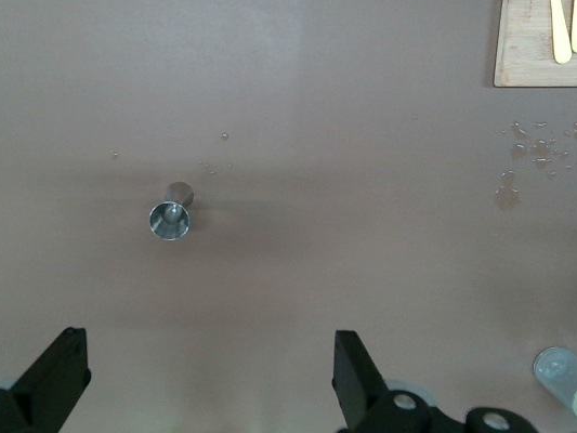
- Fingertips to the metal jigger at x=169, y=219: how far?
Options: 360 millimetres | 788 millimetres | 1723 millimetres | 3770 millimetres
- 360 millimetres
